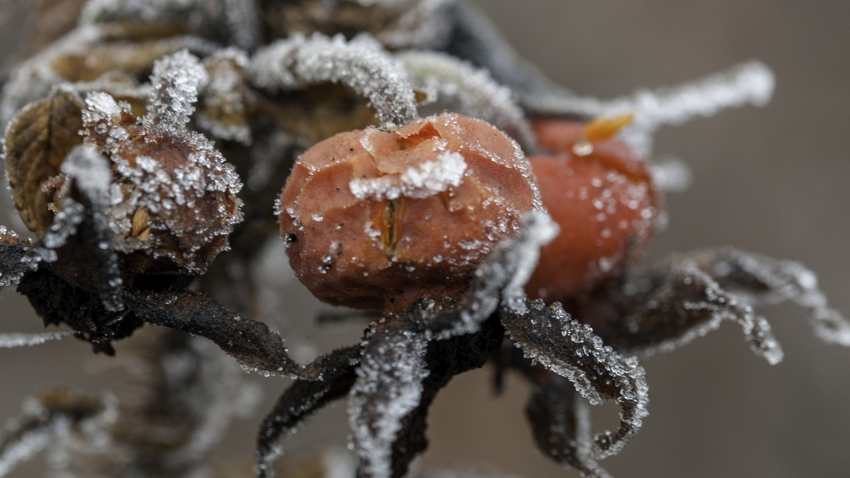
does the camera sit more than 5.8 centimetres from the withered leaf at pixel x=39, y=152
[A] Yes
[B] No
A
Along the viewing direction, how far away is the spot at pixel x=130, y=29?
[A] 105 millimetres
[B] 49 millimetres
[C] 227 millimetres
A
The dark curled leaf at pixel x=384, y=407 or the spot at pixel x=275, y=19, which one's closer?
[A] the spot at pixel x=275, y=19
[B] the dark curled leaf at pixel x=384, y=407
B
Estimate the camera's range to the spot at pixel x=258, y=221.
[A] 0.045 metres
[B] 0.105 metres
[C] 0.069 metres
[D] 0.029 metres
B
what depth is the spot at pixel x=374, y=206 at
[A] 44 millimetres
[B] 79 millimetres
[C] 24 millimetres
B
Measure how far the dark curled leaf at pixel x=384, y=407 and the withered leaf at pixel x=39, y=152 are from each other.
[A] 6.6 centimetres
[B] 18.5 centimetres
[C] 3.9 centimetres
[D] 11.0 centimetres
C
